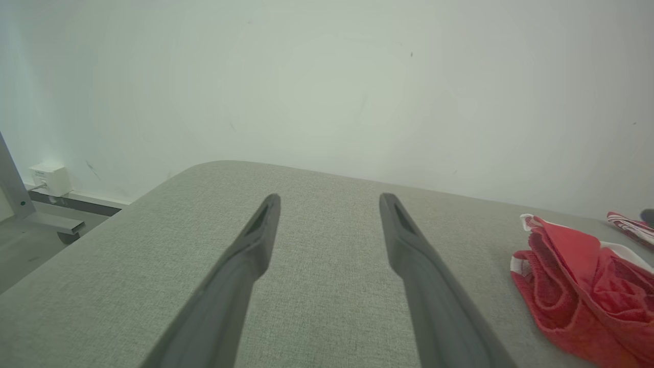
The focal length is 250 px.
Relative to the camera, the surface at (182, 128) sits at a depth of 659 mm.
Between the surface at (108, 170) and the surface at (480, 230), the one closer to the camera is the surface at (480, 230).
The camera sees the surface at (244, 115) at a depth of 629 mm.
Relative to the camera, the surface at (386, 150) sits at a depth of 632 mm.
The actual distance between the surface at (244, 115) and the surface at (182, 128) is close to 185 mm.
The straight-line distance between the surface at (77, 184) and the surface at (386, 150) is 993 mm.
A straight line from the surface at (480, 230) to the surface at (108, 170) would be 994 mm long.
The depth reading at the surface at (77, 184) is 776 mm.
